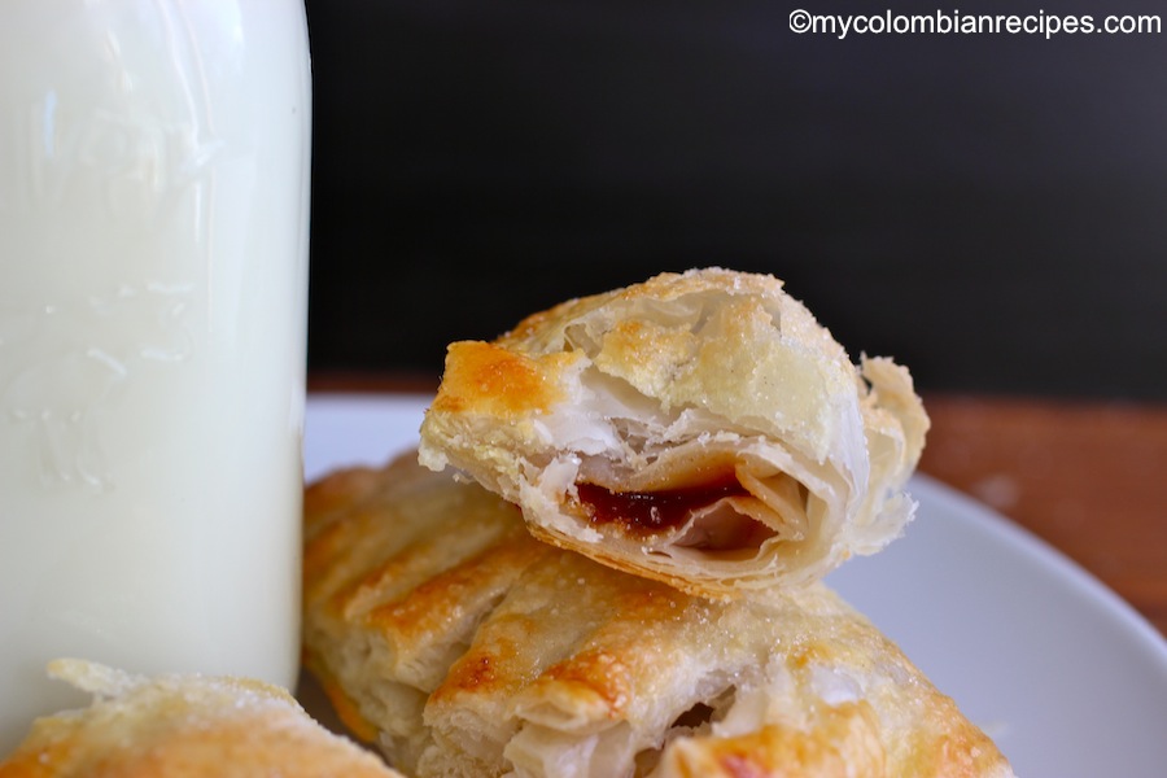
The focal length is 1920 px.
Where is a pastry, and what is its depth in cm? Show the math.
Position in the image: (685, 432)
Opposite edges: (436, 397), (914, 463)
Apparent span = √((914 − 436)² + (463 − 397)²) = 483 px
Physical span ≈ 6.0 cm
Distance = focal length × physical span / apparent span = 1920 × 6.0 / 483 = 23.9 cm
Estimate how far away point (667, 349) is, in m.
0.239
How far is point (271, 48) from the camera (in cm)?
22.9
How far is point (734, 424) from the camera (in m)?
0.234
